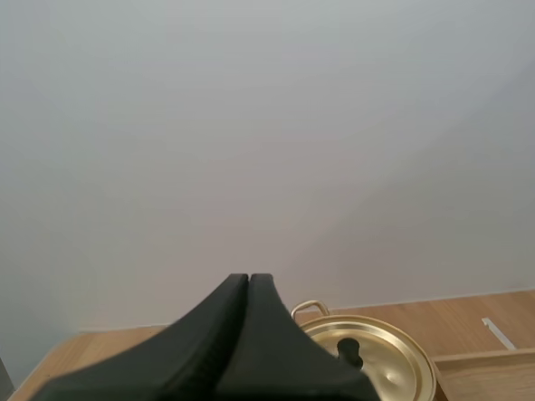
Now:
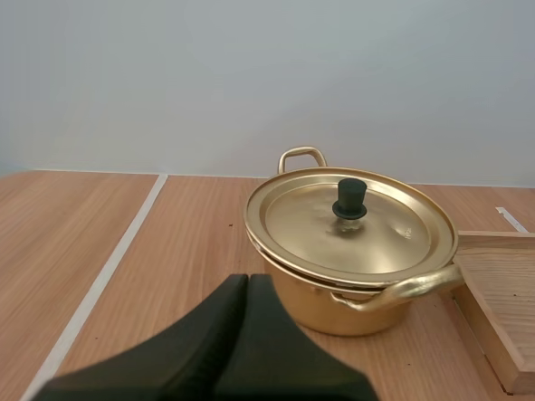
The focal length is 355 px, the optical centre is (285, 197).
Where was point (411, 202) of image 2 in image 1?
[399, 343]
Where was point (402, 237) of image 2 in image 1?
[393, 385]
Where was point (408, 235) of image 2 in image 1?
[398, 382]
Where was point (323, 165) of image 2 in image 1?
[326, 314]
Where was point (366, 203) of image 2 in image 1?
[361, 354]
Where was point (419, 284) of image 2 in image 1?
out of view
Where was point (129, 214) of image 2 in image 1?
hidden
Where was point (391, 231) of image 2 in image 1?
[384, 379]
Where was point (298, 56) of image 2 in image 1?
[295, 221]
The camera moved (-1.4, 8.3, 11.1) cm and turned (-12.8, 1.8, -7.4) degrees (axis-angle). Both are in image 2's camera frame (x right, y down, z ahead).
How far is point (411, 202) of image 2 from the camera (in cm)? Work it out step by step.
Match in image 1: (399, 343)
Lens distortion: small
With the camera's turn undone = (399, 343) rotated by (12.8, -1.8, 7.4) degrees = (366, 268)
Shift in y = 268 - 202 = 66 px
Pixels from centre = 268 - 197 = 71 px
Depth = (focal length × move down - pixels from centre × move ahead) / shift = (355 × 8.3 - 71 × 11.1) / 66 = (2946.5 - 788.1) / 66 = 2158.4 / 66 = 32.7 cm
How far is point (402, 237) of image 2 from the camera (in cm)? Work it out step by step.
Match in image 1: (393, 385)
Lens distortion: small
With the camera's turn undone = (393, 385) rotated by (12.8, -1.8, 7.4) degrees = (354, 302)
Shift in y = 302 - 237 = 65 px
Pixels from centre = 302 - 197 = 105 px
Depth = (focal length × move down - pixels from centre × move ahead) / shift = (355 × 8.3 - 105 × 11.1) / 65 = (2946.5 - 1165.5) / 65 = 1781 / 65 = 27.4 cm
